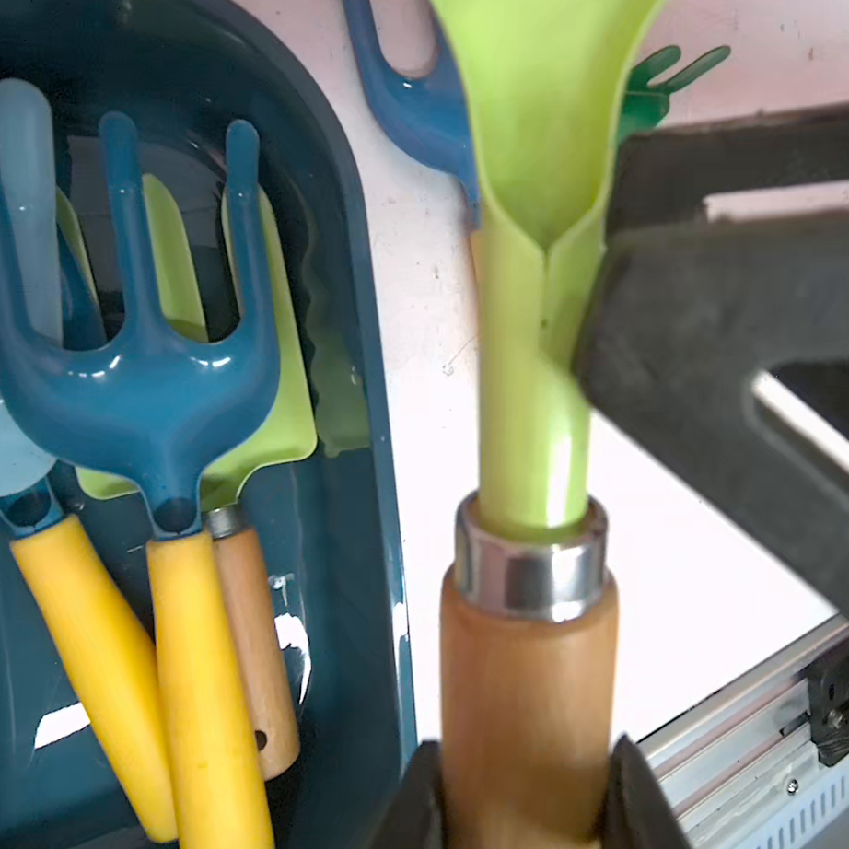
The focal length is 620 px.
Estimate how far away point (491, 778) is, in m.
0.07
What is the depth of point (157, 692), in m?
0.19
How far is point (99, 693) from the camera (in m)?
0.18
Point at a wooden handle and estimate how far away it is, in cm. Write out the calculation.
Location: (527, 672)
Edges: (443, 781), (605, 788)
Span in pixels = sqrt((605 - 443)^2 + (788 - 781)^2) = 162 px
Physical span: about 2.0 cm
Distance from the camera = focal length * physical span / span in pixels = 620 * 2.0 / 162 = 7.7 cm
